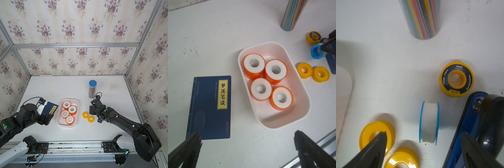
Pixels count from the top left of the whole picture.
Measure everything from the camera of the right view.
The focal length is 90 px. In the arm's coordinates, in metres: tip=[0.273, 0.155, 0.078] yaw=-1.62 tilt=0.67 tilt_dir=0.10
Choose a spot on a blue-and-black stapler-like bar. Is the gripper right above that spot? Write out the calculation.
Blue-and-black stapler-like bar: pixel (457, 145)
Where the gripper would land: (424, 131)
Error right in the image ≈ 0.048 m
Error up in the image ≈ -0.028 m
Image right, in the arm's axes = (cos(yaw), sin(yaw)) = (cos(-1.62), sin(-1.62)) = (-0.049, -0.999)
Image up, in the arm's axes = (-sin(yaw), cos(yaw)) = (0.999, -0.049)
Move = error right * image right + error up * image up = 0.048 * (-0.049, -0.999) + (-0.028) * (0.999, -0.049) = (-0.030, -0.047) m
New position = tip + move = (0.273, 0.155) + (-0.030, -0.047) = (0.243, 0.108) m
Length of the move = sqrt((-0.030)^2 + (-0.047)^2) = 0.056 m
Lined up (within 0.02 m)? 0.056 >= 0.02, so no
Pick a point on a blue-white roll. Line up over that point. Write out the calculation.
Blue-white roll: pixel (429, 122)
Where the gripper would land: (424, 131)
Error right in the image ≈ 0.006 m
Error up in the image ≈ 0.010 m
Image right, in the arm's axes = (cos(yaw), sin(yaw)) = (cos(-1.62), sin(-1.62)) = (-0.049, -0.999)
Image up, in the arm's axes = (-sin(yaw), cos(yaw)) = (0.999, -0.049)
Move = error right * image right + error up * image up = 0.006 * (-0.049, -0.999) + 0.010 * (0.999, -0.049) = (0.010, -0.006) m
New position = tip + move = (0.273, 0.155) + (0.010, -0.006) = (0.283, 0.149) m
Length of the move = sqrt(0.010^2 + (-0.006)^2) = 0.012 m
Lined up before moving (within 0.02 m)? 0.012 < 0.02, so yes
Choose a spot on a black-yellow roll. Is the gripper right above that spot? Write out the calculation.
Black-yellow roll: pixel (456, 79)
Where the gripper would land: (424, 131)
Error right in the image ≈ 0.054 m
Error up in the image ≈ 0.072 m
Image right, in the arm's axes = (cos(yaw), sin(yaw)) = (cos(-1.62), sin(-1.62)) = (-0.049, -0.999)
Image up, in the arm's axes = (-sin(yaw), cos(yaw)) = (0.999, -0.049)
Move = error right * image right + error up * image up = 0.054 * (-0.049, -0.999) + 0.072 * (0.999, -0.049) = (0.069, -0.057) m
New position = tip + move = (0.273, 0.155) + (0.069, -0.057) = (0.342, 0.098) m
Length of the move = sqrt(0.069^2 + (-0.057)^2) = 0.089 m
Lined up (within 0.02 m)? 0.089 >= 0.02, so no
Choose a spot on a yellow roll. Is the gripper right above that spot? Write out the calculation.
Yellow roll: pixel (368, 135)
Where the gripper would land: (424, 131)
Error right in the image ≈ -0.097 m
Error up in the image ≈ -0.018 m
Image right, in the arm's axes = (cos(yaw), sin(yaw)) = (cos(-1.62), sin(-1.62)) = (-0.049, -0.999)
Image up, in the arm's axes = (-sin(yaw), cos(yaw)) = (0.999, -0.049)
Move = error right * image right + error up * image up = -0.097 * (-0.049, -0.999) + (-0.018) * (0.999, -0.049) = (-0.013, 0.098) m
New position = tip + move = (0.273, 0.155) + (-0.013, 0.098) = (0.260, 0.253) m
Length of the move = sqrt((-0.013)^2 + 0.098^2) = 0.099 m
Lined up (within 0.02 m)? 0.099 >= 0.02, so no
